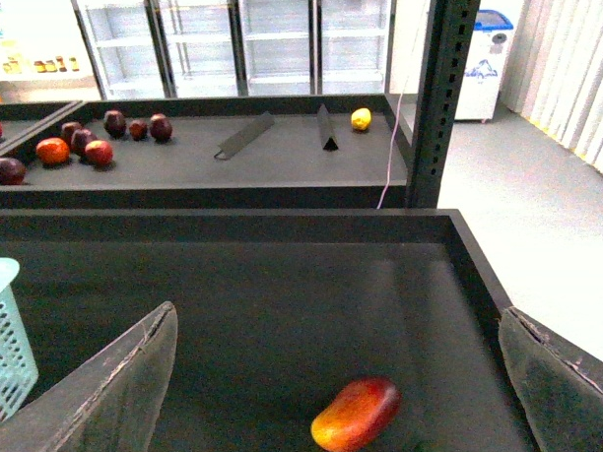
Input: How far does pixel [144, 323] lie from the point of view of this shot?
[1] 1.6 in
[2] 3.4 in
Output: 2
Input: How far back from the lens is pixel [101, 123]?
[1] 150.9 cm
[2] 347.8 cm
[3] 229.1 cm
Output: 1
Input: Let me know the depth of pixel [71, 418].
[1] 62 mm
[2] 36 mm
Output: 1
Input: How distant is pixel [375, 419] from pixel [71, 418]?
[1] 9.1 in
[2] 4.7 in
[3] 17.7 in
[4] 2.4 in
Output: 3
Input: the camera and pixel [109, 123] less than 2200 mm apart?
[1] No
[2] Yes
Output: 2
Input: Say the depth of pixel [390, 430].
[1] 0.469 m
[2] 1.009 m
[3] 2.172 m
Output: 1
